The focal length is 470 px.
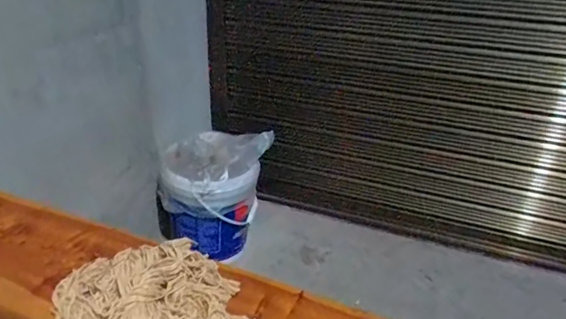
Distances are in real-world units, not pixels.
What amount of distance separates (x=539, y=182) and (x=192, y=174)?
1161 millimetres

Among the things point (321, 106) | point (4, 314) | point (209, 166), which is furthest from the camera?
point (321, 106)

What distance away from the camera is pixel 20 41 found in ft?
3.369

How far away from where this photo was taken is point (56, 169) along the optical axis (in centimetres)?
119.0

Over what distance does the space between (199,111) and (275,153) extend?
41.0cm

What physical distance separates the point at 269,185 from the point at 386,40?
0.825 meters

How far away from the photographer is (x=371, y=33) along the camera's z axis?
1690mm

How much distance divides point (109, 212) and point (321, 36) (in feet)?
3.368

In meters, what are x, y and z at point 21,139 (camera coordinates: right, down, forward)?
(-0.607, -0.047, 1.084)

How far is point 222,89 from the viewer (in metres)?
1.986

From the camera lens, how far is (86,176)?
1.279 meters

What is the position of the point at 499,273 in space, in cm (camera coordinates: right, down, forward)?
(70.1, 37.0, 153.2)

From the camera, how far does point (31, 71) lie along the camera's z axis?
1.076m

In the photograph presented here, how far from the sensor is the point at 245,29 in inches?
75.73

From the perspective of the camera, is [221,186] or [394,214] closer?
[221,186]

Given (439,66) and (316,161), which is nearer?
(439,66)

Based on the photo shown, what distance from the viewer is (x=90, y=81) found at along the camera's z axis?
1254 mm

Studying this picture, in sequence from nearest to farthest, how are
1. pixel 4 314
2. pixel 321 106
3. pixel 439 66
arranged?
1. pixel 4 314
2. pixel 439 66
3. pixel 321 106

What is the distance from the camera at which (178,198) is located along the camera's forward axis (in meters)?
1.435

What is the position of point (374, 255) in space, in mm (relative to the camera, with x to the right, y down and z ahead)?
(347, 364, 1780)

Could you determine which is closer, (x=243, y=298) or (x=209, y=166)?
(x=243, y=298)

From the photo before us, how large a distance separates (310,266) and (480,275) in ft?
1.864

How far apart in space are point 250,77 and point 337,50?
390 millimetres
